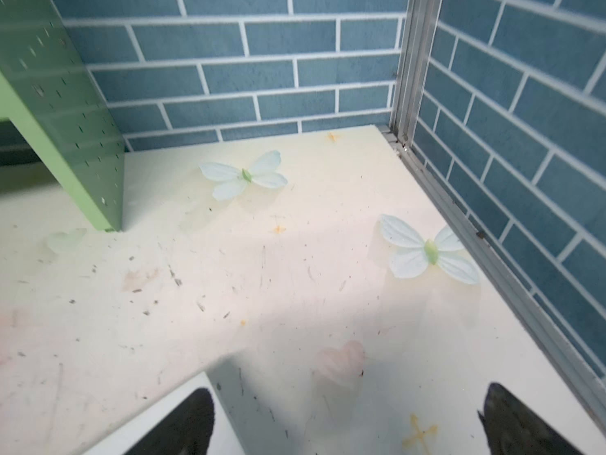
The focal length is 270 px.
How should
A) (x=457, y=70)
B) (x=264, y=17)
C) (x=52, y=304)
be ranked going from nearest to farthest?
(x=52, y=304)
(x=457, y=70)
(x=264, y=17)

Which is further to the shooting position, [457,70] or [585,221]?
[457,70]

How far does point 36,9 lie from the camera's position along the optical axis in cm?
30.2

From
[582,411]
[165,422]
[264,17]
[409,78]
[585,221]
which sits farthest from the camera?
[409,78]

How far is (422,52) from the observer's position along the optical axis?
1.297 ft

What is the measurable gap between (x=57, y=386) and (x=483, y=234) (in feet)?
1.436

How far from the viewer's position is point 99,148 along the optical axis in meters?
0.336

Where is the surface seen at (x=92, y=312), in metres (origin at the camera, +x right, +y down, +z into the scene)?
(-0.172, 0.067, 0.253)

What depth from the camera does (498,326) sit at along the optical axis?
21.3cm

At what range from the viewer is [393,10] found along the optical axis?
1.280ft

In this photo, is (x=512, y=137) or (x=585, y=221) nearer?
(x=585, y=221)

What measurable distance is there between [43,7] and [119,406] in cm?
35.8

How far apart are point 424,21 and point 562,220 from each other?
1.000ft

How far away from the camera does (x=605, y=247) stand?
20.2 cm

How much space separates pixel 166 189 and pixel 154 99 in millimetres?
140

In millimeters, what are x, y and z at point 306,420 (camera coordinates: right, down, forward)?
(3, 121, 181)

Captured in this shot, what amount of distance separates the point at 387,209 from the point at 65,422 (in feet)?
1.035

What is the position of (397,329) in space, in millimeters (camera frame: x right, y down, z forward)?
(80, 80, 218)

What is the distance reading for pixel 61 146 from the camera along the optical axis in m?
0.256

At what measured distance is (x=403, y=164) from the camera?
0.379m

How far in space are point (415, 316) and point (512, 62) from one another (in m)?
0.270

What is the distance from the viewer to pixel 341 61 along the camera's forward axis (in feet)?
1.387
